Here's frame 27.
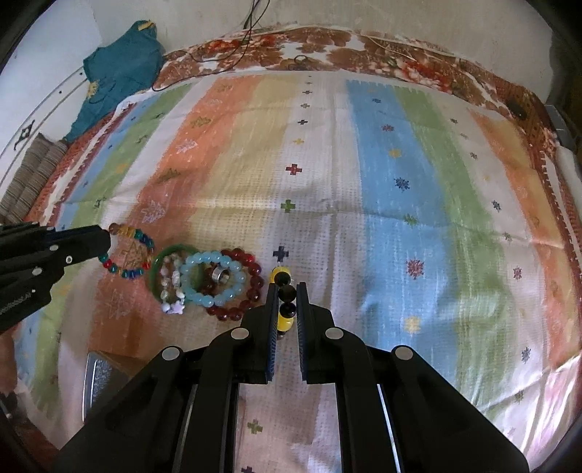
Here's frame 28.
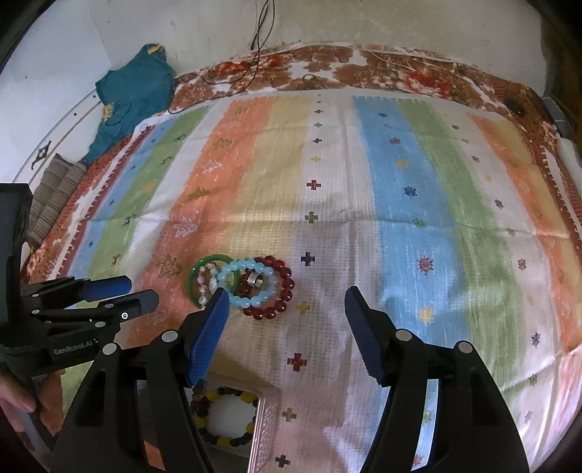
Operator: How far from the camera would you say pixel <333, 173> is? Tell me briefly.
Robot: The scene depth at pixel <333, 173> is 32.0 cm.
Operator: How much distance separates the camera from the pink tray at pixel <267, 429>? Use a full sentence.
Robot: The z-distance from the camera to the pink tray at pixel <267, 429> is 13.8 cm.
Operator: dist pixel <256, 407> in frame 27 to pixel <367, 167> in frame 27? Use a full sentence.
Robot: Measured point to point, pixel <256, 407> in frame 27 and pixel <367, 167> in frame 27 are 30.2 cm apart.
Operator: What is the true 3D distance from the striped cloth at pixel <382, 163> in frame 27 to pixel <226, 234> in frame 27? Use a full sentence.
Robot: Between the striped cloth at pixel <382, 163> in frame 27 and pixel <226, 234> in frame 27, the distance is 22.2 cm.
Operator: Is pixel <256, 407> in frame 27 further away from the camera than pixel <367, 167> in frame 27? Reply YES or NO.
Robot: NO
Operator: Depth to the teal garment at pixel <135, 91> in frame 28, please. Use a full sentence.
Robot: Seen from the camera, the teal garment at pixel <135, 91> in frame 28 lies at a depth of 59.9 cm.
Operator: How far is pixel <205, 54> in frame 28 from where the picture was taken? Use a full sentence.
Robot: Pixel <205, 54> in frame 28 has a depth from the camera of 65.8 cm.
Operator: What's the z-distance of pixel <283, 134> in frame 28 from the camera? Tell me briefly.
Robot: The depth of pixel <283, 134> in frame 28 is 39.5 cm.
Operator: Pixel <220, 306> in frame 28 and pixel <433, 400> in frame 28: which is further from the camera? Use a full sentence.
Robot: Comparing pixel <220, 306> in frame 28 with pixel <433, 400> in frame 28, the object at greater depth is pixel <433, 400> in frame 28.
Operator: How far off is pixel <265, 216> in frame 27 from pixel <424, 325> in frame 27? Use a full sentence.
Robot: As the crow flies, pixel <424, 325> in frame 27 to pixel <265, 216> in frame 27 is 20.5 cm.
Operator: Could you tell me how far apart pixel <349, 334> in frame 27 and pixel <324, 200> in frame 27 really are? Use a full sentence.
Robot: Pixel <349, 334> in frame 27 and pixel <324, 200> in frame 27 sit about 18.9 cm from each other.
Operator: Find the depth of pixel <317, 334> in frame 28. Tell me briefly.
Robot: Pixel <317, 334> in frame 28 sits 21.0 cm from the camera.
